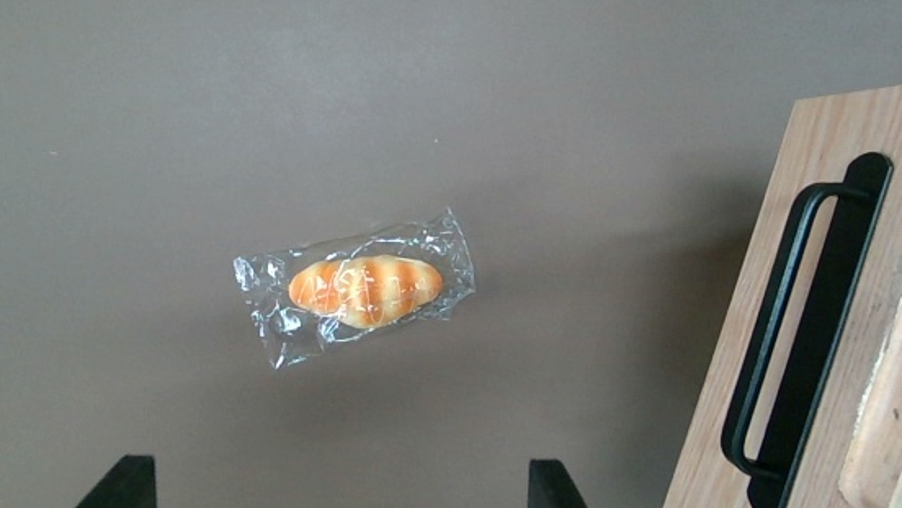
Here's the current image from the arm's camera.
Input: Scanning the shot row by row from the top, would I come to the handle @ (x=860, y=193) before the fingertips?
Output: Yes.
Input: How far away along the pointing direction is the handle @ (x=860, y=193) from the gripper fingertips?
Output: Roughly 171 mm.
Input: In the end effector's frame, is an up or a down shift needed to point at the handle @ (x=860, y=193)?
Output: It's up.
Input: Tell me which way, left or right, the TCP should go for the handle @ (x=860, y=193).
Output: For the handle @ (x=860, y=193), it's right.
